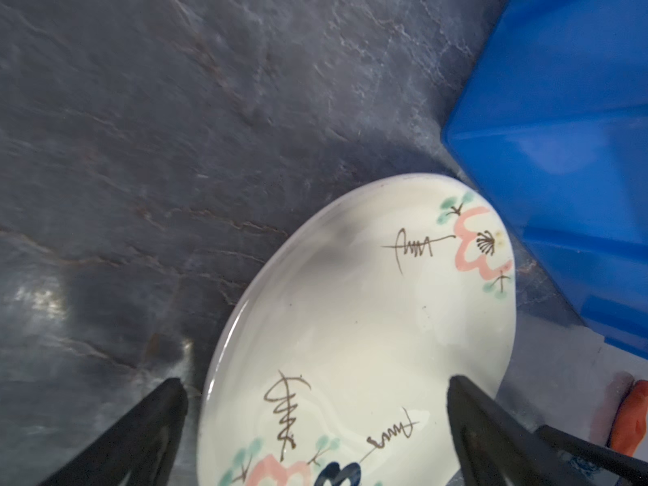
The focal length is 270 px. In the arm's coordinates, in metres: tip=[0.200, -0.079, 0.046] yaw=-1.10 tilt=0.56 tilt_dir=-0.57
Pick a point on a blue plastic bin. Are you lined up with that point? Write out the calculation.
Blue plastic bin: at (568, 130)
Where the gripper would land: (275, 351)
Offset right in the picture ≈ 0.094 m
Offset up in the picture ≈ 0.085 m
Picture right, in the arm's axes = (cos(yaw), sin(yaw)) = (cos(-1.10), sin(-1.10)) = (0.454, -0.891)
Picture up, in the arm's axes = (-sin(yaw), cos(yaw)) = (0.891, 0.454)
Move = offset right × picture right + offset up × picture up = 0.094 × (0.454, -0.891) + 0.085 × (0.891, 0.454) = (0.118, -0.045) m
Target = tip + move = (0.200, -0.079) + (0.118, -0.045) = (0.318, -0.124) m
Distance to move = √(0.118² + (-0.045)²) = 0.126 m
Lined up (within 0.02 m)? 0.126 ≥ 0.02, so no
